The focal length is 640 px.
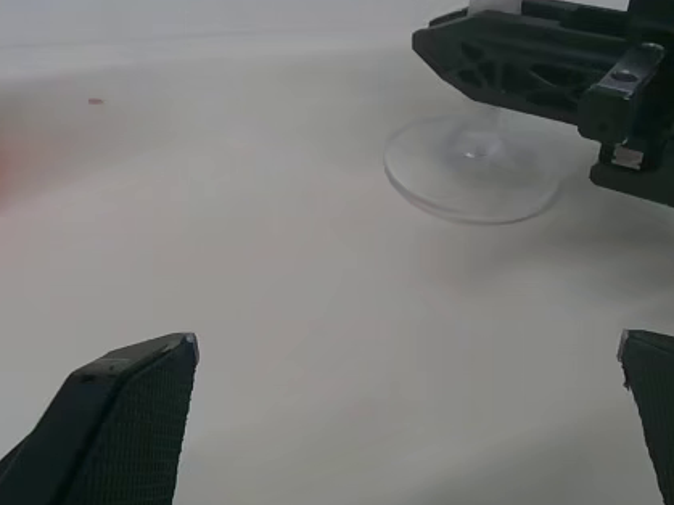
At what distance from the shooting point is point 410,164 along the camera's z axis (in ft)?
0.883

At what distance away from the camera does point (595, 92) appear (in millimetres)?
157

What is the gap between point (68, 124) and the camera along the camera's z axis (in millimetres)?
272

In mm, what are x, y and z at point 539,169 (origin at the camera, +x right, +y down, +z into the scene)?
(87, -35, 273)

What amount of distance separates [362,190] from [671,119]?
4.69 inches

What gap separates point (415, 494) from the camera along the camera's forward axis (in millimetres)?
166

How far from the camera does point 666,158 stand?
0.598ft

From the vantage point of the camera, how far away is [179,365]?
0.316 ft

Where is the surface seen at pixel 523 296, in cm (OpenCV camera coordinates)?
(6.6, 1.6, 22.3)

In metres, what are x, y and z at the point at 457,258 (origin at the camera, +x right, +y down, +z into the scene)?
(0.045, 0.002, 0.235)

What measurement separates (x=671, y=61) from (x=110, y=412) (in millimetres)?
171

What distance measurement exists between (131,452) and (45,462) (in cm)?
1.2

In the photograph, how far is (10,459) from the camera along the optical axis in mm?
67

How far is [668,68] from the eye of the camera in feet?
0.570

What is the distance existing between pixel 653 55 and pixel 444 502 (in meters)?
0.132

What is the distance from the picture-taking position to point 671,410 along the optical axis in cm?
8.7
